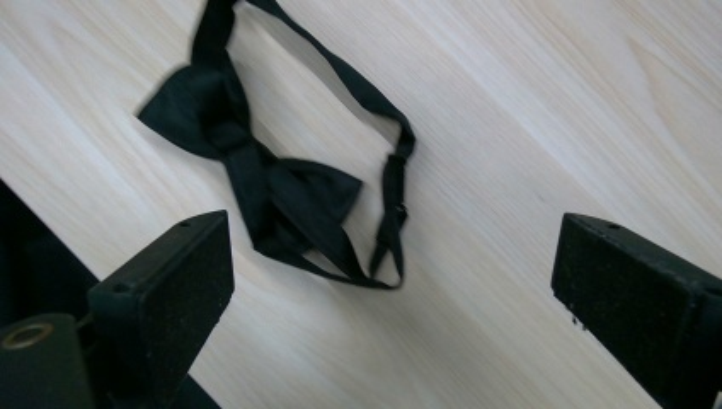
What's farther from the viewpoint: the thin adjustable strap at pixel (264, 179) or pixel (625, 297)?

The thin adjustable strap at pixel (264, 179) is the more distant one.

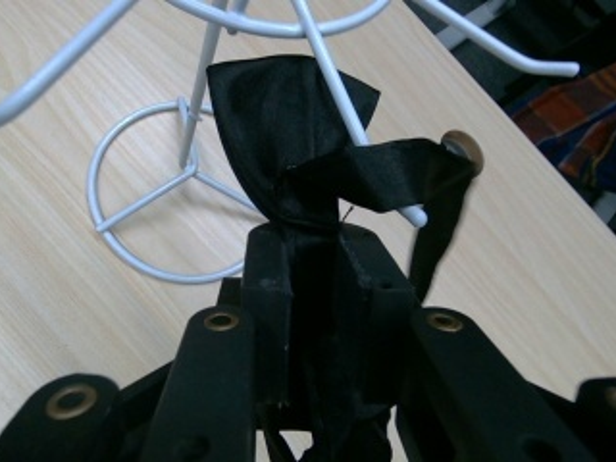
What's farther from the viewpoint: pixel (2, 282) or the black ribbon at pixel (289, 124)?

Pixel (2, 282) is the more distant one.

